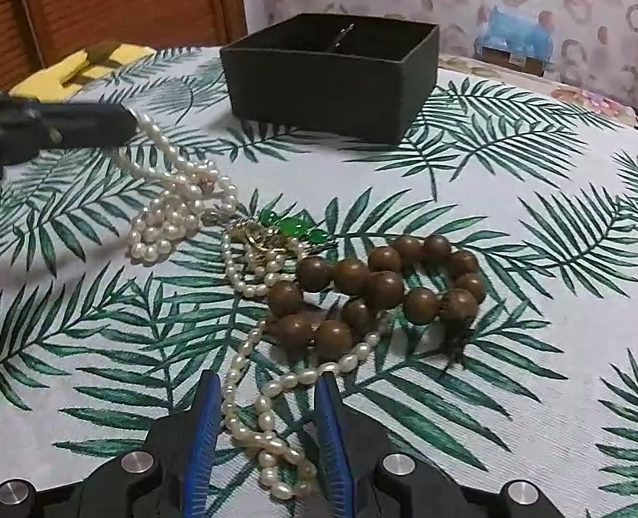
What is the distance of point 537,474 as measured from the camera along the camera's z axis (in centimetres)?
10.9

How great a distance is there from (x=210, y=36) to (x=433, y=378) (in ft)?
4.736

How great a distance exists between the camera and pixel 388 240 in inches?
7.47

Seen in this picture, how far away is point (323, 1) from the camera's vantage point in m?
1.948

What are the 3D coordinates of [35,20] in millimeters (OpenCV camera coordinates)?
(-625, -571, 668)

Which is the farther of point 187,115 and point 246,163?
point 187,115

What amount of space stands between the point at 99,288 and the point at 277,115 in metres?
0.168

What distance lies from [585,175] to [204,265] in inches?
9.57

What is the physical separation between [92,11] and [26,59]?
0.217m

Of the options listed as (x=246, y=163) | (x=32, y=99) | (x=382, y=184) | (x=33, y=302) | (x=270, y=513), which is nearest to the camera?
(x=270, y=513)

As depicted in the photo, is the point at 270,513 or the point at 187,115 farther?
the point at 187,115

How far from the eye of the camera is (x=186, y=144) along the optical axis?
10.55 inches

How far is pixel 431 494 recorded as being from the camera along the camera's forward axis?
68 millimetres

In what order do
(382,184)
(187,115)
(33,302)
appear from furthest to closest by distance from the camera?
1. (187,115)
2. (382,184)
3. (33,302)

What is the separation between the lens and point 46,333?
15.4cm

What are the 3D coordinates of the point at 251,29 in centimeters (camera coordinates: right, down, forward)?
(-35.8, -136.9, 216.4)

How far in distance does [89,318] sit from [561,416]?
19.6 cm

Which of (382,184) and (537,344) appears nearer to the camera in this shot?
(537,344)

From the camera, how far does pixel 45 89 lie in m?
0.568

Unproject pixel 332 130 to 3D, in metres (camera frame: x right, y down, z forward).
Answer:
(0.010, -0.084, 0.263)

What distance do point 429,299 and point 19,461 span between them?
0.533 ft

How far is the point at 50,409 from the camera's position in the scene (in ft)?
0.418

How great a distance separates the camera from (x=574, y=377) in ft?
0.438
